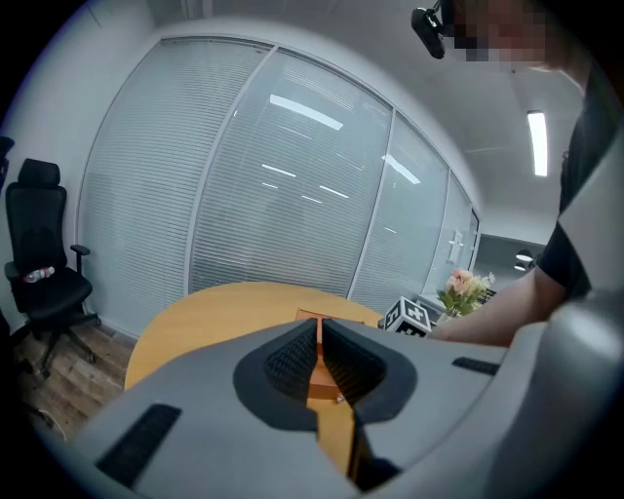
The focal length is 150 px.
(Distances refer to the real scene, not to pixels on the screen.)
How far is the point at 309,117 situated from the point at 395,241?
112.8cm

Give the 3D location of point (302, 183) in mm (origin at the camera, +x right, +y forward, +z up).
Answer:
(-63, 836, 387)

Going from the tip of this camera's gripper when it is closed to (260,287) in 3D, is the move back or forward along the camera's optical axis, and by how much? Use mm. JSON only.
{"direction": "forward", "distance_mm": 636}

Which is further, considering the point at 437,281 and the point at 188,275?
the point at 437,281

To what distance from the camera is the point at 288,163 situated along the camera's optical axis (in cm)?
78.3

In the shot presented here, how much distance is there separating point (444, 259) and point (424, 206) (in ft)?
2.957

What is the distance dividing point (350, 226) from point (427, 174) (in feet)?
3.609

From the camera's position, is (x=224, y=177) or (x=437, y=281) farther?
(x=437, y=281)

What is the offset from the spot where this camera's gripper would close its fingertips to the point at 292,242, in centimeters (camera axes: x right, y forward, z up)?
(-13.1, 77.4, 9.1)

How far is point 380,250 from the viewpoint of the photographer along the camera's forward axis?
1.111m

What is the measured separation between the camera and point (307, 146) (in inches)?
31.35

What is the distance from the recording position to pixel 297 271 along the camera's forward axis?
3.046 feet

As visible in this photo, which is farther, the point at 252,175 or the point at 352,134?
the point at 352,134

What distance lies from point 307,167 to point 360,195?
410 millimetres

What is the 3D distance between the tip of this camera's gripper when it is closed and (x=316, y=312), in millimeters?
579

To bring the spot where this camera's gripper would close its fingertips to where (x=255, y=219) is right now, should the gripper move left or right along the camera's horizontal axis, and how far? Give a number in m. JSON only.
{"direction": "left", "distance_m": 0.332}

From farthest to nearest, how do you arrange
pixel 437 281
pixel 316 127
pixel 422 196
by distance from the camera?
1. pixel 437 281
2. pixel 422 196
3. pixel 316 127

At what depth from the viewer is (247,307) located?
528 millimetres

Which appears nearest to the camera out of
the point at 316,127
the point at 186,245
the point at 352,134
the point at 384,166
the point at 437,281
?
the point at 186,245

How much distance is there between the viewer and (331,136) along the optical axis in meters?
0.828

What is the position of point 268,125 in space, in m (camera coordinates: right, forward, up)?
(-0.262, 0.696, 0.725)

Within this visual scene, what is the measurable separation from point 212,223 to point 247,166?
14.73 inches

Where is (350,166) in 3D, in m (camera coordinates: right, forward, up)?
(0.252, 0.909, 0.560)

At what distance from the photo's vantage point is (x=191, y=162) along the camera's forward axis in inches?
23.42

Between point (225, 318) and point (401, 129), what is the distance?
5.866 feet

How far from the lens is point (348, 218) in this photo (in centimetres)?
97.4

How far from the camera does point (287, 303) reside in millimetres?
655
